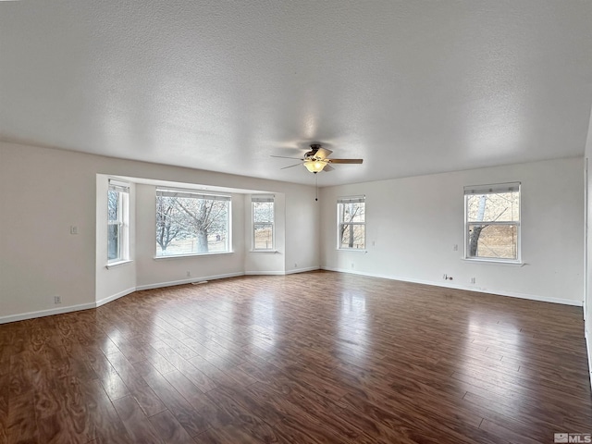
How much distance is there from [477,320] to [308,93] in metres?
3.76

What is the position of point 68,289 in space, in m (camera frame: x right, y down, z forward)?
(-3.44, 1.03, 4.20)

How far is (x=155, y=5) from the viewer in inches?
54.6

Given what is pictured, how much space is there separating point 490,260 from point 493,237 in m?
0.45

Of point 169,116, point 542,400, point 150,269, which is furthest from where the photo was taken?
point 150,269

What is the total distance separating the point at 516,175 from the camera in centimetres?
500

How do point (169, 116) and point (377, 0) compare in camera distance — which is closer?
point (377, 0)

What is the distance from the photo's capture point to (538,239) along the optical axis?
4820mm

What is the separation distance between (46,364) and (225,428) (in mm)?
2087

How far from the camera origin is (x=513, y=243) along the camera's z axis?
5.14m

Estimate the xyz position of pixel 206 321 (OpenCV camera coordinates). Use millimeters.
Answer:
(-1241, 1382, 3857)

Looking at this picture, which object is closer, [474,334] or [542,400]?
[542,400]

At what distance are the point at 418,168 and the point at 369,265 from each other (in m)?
2.80

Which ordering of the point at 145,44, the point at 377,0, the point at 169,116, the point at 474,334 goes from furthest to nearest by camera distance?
the point at 474,334 > the point at 169,116 > the point at 145,44 > the point at 377,0

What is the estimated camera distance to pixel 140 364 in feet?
8.72

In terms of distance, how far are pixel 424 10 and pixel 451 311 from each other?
4138 mm

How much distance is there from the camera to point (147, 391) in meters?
2.23

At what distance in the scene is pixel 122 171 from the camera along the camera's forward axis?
184 inches

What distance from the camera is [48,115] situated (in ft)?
9.25

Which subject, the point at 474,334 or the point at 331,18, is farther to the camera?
the point at 474,334

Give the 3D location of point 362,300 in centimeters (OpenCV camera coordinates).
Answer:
(117, 139, 492)

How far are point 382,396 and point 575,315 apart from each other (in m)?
3.81

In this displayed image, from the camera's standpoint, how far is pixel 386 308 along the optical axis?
4.43 m
